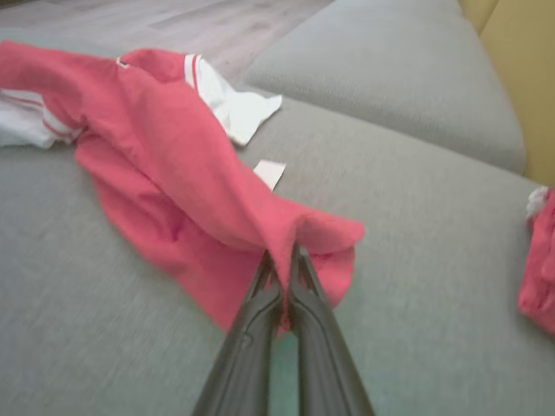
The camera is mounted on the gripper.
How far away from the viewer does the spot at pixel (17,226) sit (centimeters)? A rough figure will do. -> Somewhere near 19 centimeters.
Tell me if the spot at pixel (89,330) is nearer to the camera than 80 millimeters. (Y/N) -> N.
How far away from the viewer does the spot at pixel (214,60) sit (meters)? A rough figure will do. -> 1.38 meters, roughly.
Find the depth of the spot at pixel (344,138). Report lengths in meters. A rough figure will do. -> About 0.32 meters from the camera.
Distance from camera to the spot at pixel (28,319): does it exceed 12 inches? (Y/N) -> N.
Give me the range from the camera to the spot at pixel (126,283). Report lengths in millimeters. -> I'd estimate 175 millimeters.
